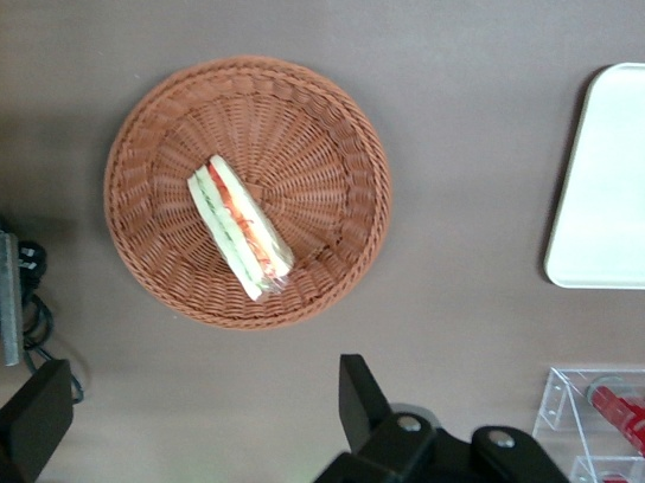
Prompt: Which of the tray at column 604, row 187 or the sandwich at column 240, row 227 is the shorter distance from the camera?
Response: sandwich

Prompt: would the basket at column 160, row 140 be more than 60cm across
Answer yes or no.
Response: no

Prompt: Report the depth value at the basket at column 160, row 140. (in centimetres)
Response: 49.5

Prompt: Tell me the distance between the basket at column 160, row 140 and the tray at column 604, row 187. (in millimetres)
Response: 515

